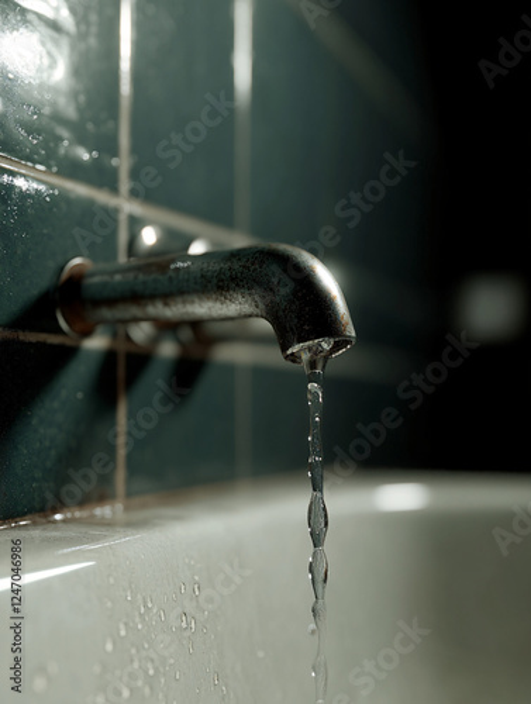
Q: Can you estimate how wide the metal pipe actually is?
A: about 3.1 cm
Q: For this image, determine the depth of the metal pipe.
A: about 56.9 cm
